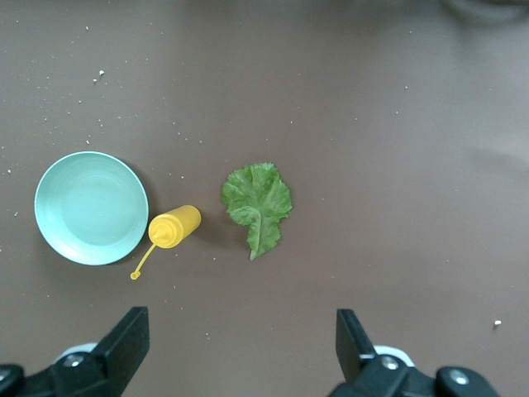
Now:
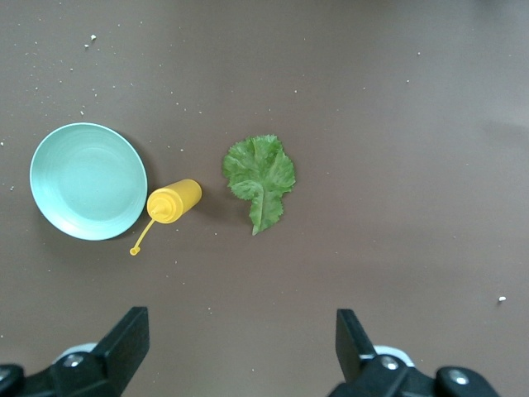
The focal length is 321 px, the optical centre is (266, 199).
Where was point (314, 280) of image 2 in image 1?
[311, 305]
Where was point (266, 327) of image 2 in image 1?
[264, 353]
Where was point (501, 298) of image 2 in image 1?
[496, 322]
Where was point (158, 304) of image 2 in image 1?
[156, 330]
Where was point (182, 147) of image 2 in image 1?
[182, 174]
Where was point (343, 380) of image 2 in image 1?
on the gripper
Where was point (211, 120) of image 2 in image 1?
[211, 149]
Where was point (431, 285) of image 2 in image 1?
[427, 309]
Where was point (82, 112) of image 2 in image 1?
[88, 142]
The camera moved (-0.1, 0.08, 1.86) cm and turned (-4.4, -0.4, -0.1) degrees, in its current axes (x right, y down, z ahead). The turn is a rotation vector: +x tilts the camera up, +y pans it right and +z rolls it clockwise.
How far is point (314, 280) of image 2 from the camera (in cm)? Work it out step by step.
In image 1: (311, 305)
Lens distortion: small
Corrected for the turn = (311, 305) rotated by (4.4, 0.4, 0.1) degrees = (312, 278)
Disparity in x = 312 − 314 = -2 px, too small to triangulate
Depth ≈ 58.7 cm
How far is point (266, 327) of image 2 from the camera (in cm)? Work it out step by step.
In image 1: (264, 353)
Lens distortion: small
Corrected for the turn = (264, 353) rotated by (4.4, 0.4, 0.1) degrees = (266, 324)
Disparity in y = 324 − 327 = -3 px, too small to triangulate
Depth ≈ 60.4 cm
